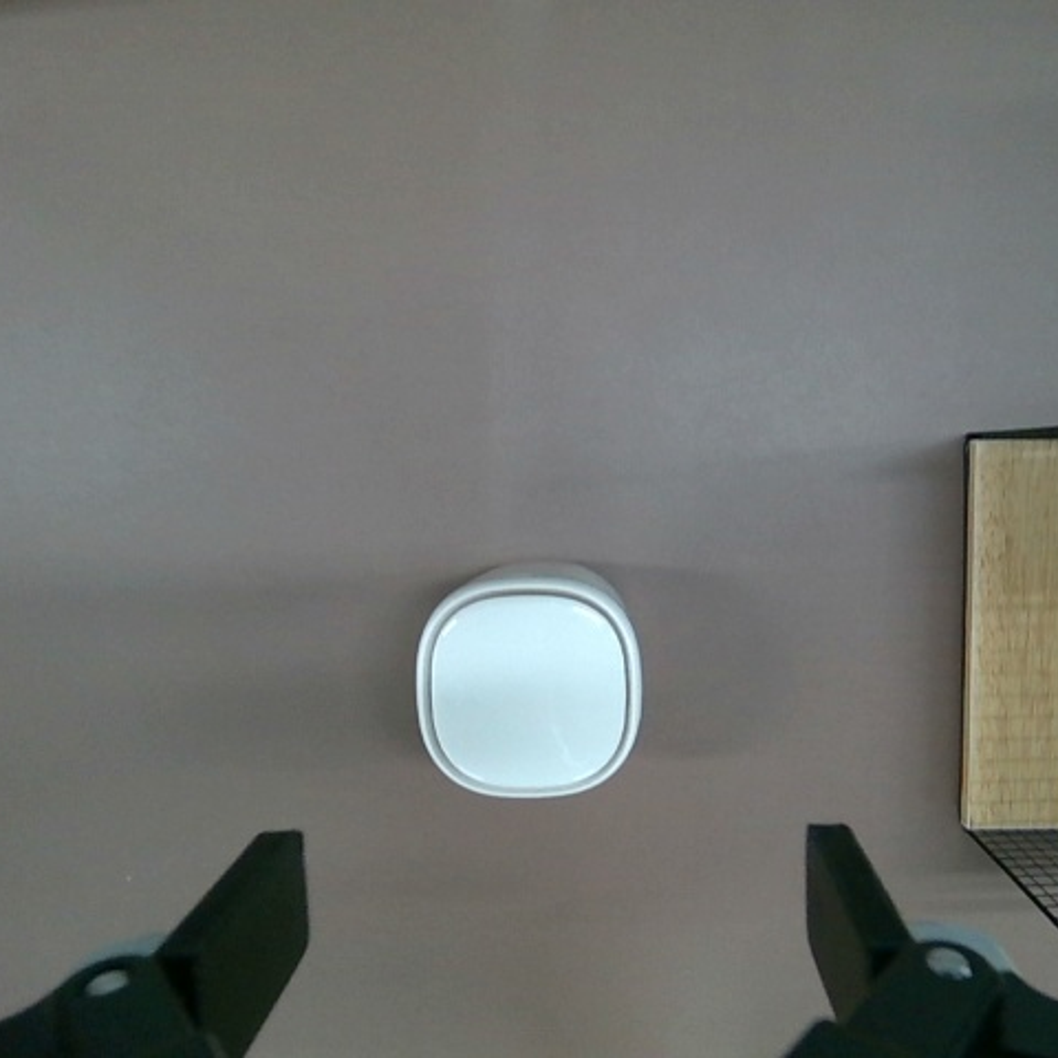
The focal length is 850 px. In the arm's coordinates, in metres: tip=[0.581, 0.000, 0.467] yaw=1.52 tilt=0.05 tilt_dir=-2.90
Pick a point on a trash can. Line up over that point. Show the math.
Trash can: pixel (532, 677)
Where the gripper would land: (618, 549)
Offset right in the picture ≈ -0.048 m
Offset up in the picture ≈ -0.060 m
Picture right, in the arm's axes = (cos(yaw), sin(yaw)) = (cos(1.52), sin(1.52)) = (0.051, 0.999)
Picture up, in the arm's axes = (-sin(yaw), cos(yaw)) = (-0.999, 0.051)
Move = offset right × picture right + offset up × picture up = -0.048 × (0.051, 0.999) + (-0.060) × (-0.999, 0.051) = (0.057, -0.051) m
New position = tip + move = (0.581, 0.000) + (0.057, -0.051) = (0.638, -0.051) m
Length of the move = √(0.057² + (-0.051)²) = 0.076 m
Lined up before moving (within 0.02 m)? 0.076 ≥ 0.02, so no
